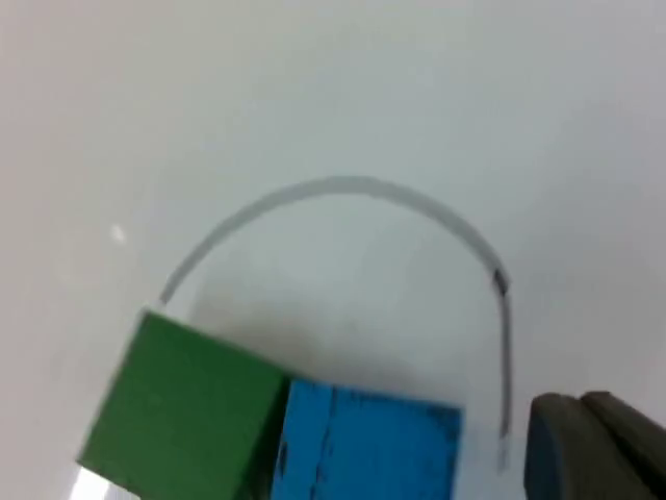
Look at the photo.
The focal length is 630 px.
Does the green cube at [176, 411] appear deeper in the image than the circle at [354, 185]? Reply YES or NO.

NO

